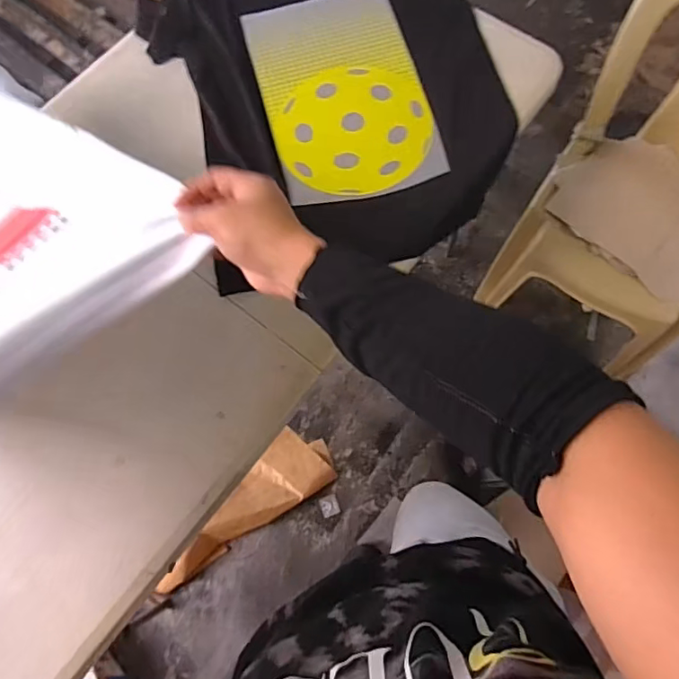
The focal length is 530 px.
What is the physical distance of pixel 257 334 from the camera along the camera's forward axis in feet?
2.29

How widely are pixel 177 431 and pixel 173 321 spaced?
13.7 centimetres

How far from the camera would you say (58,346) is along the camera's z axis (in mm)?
413

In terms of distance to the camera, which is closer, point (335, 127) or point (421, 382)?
point (421, 382)

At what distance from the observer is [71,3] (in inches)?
80.43

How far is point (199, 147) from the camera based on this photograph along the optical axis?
77.7 centimetres

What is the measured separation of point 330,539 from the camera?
4.497 ft

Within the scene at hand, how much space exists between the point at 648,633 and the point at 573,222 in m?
0.98

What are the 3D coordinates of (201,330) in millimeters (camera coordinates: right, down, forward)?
(-176, -14, 690)

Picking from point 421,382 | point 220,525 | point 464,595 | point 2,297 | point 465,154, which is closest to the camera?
point 421,382

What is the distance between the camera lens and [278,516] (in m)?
1.37

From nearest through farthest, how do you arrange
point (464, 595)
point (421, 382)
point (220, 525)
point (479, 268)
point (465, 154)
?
point (421, 382) → point (464, 595) → point (465, 154) → point (220, 525) → point (479, 268)

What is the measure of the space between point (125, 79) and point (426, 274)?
0.98 meters

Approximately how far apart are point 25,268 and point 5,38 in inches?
84.14

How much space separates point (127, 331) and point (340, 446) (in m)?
0.87

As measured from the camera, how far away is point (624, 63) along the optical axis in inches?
37.99

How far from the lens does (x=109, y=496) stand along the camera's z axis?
641mm

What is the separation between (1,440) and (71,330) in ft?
1.14

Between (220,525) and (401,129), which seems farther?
(220,525)

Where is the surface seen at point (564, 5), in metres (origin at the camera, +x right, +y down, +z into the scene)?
(0.831, -1.233, 1.839)

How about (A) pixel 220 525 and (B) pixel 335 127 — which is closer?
(B) pixel 335 127

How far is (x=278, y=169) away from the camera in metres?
0.76

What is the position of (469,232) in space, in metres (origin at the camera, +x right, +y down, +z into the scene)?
(0.414, -0.345, 1.657)
